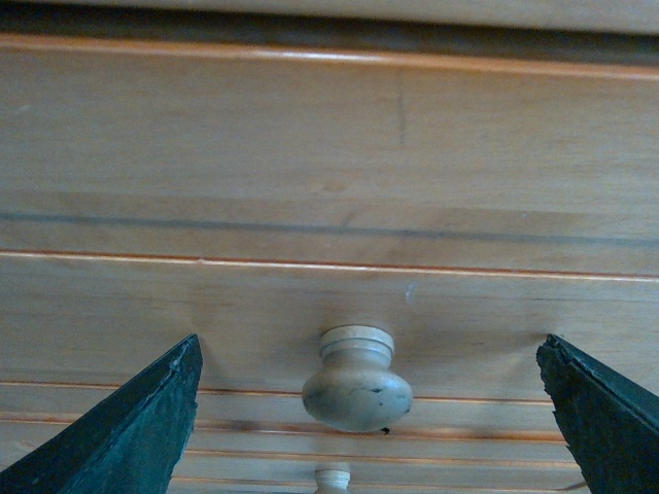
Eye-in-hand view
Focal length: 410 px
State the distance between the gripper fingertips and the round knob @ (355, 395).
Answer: Approximately 1.9 cm.
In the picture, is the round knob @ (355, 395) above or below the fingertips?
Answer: Below.
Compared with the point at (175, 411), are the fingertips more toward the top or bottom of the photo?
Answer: Top.
